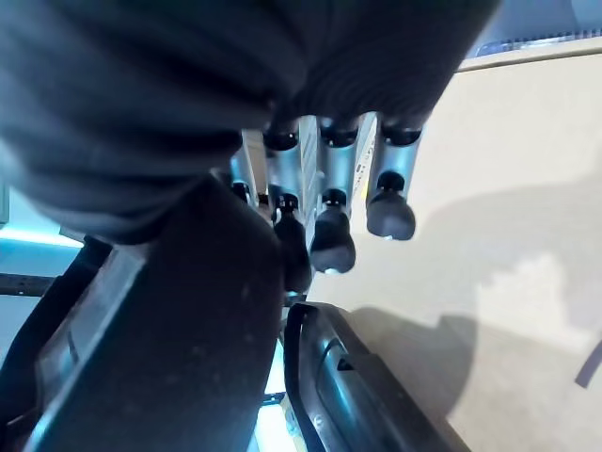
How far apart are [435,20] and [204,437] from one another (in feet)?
0.362

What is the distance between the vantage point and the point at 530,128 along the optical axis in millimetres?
225

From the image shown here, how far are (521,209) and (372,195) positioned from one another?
16.1 cm

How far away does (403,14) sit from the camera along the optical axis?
0.199 ft

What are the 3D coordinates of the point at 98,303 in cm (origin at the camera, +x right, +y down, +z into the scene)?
(-4.3, 1.4, 6.8)

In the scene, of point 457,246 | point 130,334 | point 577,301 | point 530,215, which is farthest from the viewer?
point 457,246

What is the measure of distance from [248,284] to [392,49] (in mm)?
64

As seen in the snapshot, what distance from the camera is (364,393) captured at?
211mm

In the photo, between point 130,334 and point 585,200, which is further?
point 585,200

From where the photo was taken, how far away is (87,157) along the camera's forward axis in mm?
50

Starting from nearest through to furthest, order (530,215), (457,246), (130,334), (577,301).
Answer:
1. (130,334)
2. (577,301)
3. (530,215)
4. (457,246)

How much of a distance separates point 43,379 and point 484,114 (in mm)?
335

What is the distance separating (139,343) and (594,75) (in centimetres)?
30.0

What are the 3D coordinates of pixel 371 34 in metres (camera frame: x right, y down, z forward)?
(0.017, -0.042, 0.061)

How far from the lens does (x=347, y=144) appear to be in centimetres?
10.9

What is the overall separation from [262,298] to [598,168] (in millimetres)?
234

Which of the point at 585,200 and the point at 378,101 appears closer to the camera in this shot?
the point at 378,101

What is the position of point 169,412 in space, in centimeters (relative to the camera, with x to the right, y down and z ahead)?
(-2.7, 4.0, 6.9)

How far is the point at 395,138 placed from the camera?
0.354 feet

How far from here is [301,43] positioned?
0.186 feet

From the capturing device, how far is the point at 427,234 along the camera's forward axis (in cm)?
28.0

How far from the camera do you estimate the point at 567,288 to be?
0.596ft
